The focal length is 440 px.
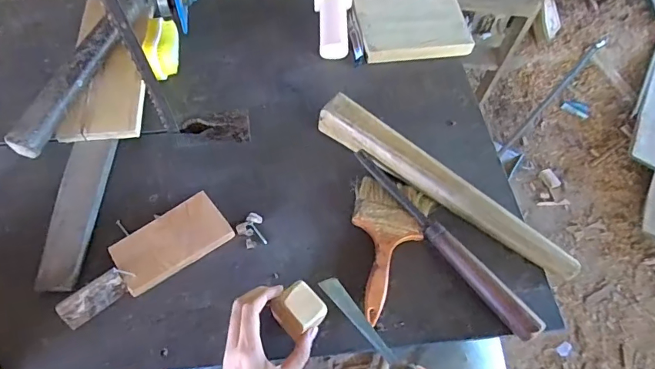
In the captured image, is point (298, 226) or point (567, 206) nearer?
point (298, 226)

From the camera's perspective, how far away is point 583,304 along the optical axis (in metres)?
1.36

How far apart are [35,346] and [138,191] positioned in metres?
0.21

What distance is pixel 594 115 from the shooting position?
173.7cm

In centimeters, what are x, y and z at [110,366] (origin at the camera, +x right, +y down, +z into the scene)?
(-23.4, 19.6, 46.3)

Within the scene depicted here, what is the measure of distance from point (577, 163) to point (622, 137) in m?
0.20

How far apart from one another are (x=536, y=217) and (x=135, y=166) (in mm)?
1315

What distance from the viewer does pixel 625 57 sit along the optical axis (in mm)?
1852

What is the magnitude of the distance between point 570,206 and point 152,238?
4.767 feet

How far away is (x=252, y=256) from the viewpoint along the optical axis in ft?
1.75

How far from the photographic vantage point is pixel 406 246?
551 mm

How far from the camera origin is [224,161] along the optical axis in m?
0.60

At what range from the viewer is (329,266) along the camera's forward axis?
0.54 m

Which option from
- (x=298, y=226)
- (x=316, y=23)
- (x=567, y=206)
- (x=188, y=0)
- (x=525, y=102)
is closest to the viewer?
(x=188, y=0)

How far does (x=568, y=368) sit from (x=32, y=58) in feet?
4.73

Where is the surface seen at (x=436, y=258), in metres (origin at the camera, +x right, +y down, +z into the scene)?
(0.131, 0.090, 0.545)

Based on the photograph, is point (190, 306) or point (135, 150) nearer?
point (190, 306)

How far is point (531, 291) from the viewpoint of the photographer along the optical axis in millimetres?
527

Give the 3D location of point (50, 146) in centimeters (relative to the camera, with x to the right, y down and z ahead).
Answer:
(-37.0, -5.0, 57.4)

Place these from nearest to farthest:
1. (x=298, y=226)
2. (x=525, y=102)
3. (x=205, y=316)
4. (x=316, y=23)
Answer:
(x=205, y=316), (x=298, y=226), (x=316, y=23), (x=525, y=102)

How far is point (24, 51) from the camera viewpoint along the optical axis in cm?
68.9

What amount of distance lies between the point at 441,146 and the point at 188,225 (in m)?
0.36

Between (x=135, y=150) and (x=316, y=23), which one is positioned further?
(x=316, y=23)
